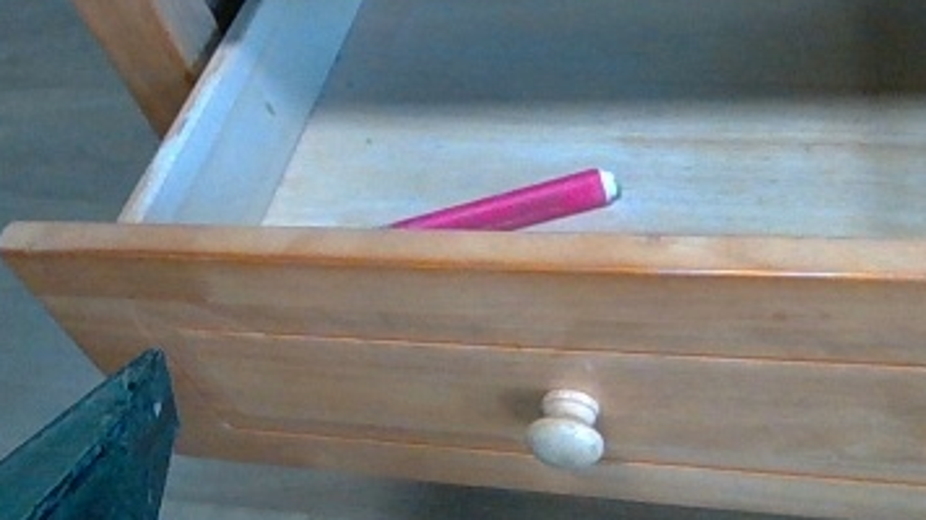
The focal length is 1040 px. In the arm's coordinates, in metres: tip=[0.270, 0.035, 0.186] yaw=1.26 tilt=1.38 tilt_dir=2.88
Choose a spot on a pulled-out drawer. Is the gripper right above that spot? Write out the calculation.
Pulled-out drawer: at (753, 406)
Spot straight below the gripper: below the image
Error right in the image ~ 0.025 m
Error up in the image ~ 0.122 m
Image right, in the arm's axes = (cos(yaw), sin(yaw)) = (cos(1.26), sin(1.26)) = (0.306, 0.952)
Image up, in the arm's axes = (-sin(yaw), cos(yaw)) = (-0.952, 0.306)
Move = error right * image right + error up * image up = 0.025 * (0.306, 0.952) + 0.122 * (-0.952, 0.306) = (-0.108, 0.061) m
Goal = tip + move = (0.270, 0.035) + (-0.108, 0.061) = (0.162, 0.096) m
Length of the move = sqrt((-0.108)**2 + 0.061**2) = 0.124 m
Lined up (within 0.02 m)? 0.124 >= 0.02, so no
